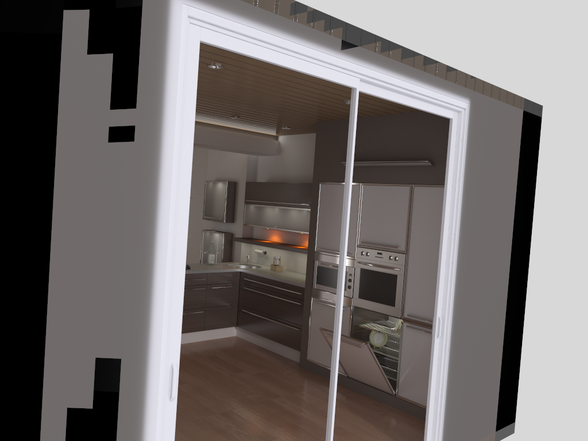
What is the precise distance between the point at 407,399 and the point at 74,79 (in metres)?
3.89

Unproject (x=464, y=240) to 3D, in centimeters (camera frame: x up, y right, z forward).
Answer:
(-15, 125, 373)

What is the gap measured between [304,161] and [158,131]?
4.54 metres

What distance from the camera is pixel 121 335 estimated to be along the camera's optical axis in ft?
6.70

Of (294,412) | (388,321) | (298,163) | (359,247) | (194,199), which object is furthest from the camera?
(194,199)

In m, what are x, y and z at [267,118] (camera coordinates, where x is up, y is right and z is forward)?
(1.11, -0.28, 5.51)

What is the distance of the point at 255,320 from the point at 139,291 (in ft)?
14.2

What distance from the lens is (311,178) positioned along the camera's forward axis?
6.45 meters

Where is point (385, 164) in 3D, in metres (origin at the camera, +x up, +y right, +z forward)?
(0.52, 0.85, 4.74)

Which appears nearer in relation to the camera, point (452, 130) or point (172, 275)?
point (172, 275)

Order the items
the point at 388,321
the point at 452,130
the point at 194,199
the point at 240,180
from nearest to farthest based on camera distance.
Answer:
the point at 452,130, the point at 388,321, the point at 240,180, the point at 194,199

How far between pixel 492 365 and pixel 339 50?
2.89 m

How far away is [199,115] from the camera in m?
5.69

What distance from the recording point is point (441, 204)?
436 cm

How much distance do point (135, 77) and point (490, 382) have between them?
3623mm

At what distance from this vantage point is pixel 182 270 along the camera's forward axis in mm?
2237

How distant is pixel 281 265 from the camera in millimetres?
6842

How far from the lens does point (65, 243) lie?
1875mm

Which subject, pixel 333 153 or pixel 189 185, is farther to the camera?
pixel 333 153

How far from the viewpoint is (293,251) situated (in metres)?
6.21

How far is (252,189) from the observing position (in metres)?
6.85

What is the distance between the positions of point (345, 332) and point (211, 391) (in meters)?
1.43

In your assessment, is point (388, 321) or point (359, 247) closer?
point (359, 247)
